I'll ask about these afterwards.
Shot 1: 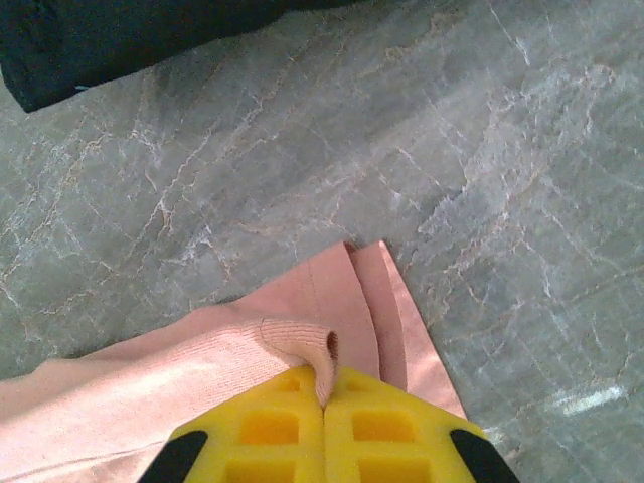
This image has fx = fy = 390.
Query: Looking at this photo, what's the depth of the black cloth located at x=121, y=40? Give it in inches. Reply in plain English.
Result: The camera sees the black cloth located at x=121, y=40 at a depth of 5.9 in.
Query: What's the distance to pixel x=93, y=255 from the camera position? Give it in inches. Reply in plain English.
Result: The photo places pixel x=93, y=255 at a depth of 9.2 in.
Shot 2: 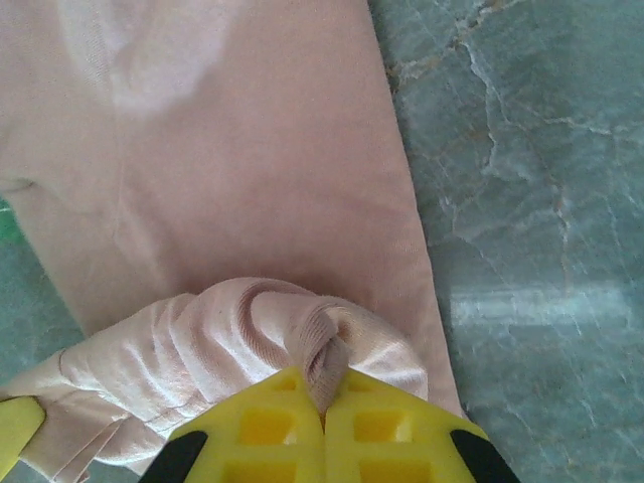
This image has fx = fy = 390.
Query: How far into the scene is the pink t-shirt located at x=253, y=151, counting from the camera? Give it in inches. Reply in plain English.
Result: From where the picture was taken, the pink t-shirt located at x=253, y=151 is about 5.7 in away.
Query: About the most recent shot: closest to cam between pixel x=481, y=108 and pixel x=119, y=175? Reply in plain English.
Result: Of pixel x=481, y=108 and pixel x=119, y=175, the shallower in depth is pixel x=481, y=108.
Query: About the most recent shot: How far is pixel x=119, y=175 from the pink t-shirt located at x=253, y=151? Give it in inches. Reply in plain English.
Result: Going straight from pixel x=119, y=175 to the pink t-shirt located at x=253, y=151 covers 2.5 in.
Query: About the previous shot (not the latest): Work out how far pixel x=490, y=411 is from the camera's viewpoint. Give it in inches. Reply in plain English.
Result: In camera coordinates, pixel x=490, y=411 has a depth of 6.8 in.
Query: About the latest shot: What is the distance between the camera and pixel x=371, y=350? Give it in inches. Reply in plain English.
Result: The depth at pixel x=371, y=350 is 4.4 in.
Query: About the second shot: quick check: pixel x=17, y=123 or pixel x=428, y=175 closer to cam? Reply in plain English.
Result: Comparing pixel x=17, y=123 with pixel x=428, y=175, the nearer to the camera is pixel x=428, y=175.
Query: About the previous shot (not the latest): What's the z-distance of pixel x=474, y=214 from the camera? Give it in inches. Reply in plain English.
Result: The estimated depth of pixel x=474, y=214 from the camera is 6.7 in.
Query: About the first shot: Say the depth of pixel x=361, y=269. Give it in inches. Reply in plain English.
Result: The z-distance from the camera to pixel x=361, y=269 is 7.3 in.
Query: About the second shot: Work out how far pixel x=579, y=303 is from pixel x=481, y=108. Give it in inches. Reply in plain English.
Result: The distance from pixel x=579, y=303 to pixel x=481, y=108 is 2.9 in.
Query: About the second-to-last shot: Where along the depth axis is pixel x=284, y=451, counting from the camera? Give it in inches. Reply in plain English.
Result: The z-distance from the camera to pixel x=284, y=451 is 2.3 in.
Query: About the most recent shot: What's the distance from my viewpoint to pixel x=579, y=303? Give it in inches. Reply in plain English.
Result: Measured from the camera, pixel x=579, y=303 is 5.1 in away.
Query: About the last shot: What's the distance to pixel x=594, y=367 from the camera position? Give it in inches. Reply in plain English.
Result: The depth at pixel x=594, y=367 is 5.4 in.
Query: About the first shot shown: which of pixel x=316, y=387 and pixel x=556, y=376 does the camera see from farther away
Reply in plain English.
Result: As for pixel x=316, y=387 and pixel x=556, y=376, the farther away is pixel x=556, y=376.
